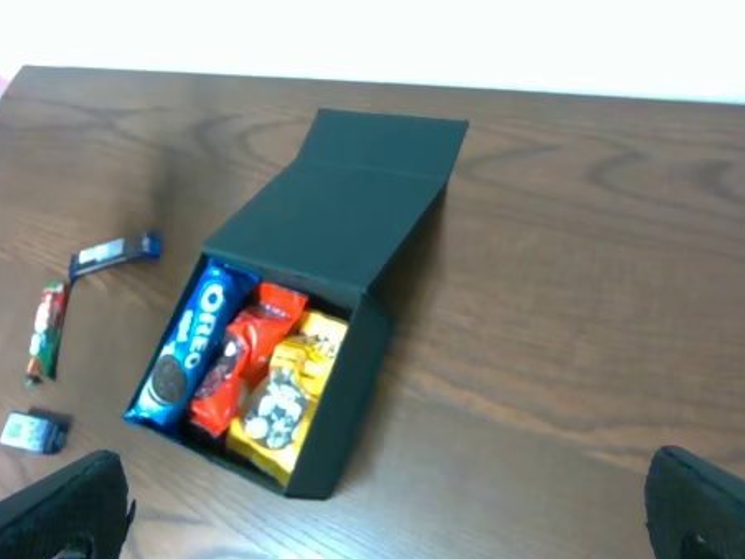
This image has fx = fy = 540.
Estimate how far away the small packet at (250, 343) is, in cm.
50.6
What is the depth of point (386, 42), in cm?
61.2
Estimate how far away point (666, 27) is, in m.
0.471
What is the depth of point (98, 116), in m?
0.849
